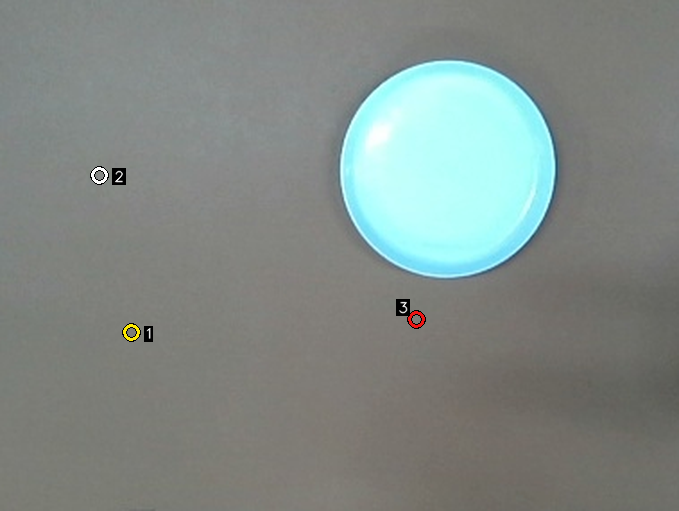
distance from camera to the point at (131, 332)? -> 0.672m.
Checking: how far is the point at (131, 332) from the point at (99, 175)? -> Roughly 0.148m.
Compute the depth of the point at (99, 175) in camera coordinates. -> 0.659m from the camera.
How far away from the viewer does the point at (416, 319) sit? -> It's 0.633m away.
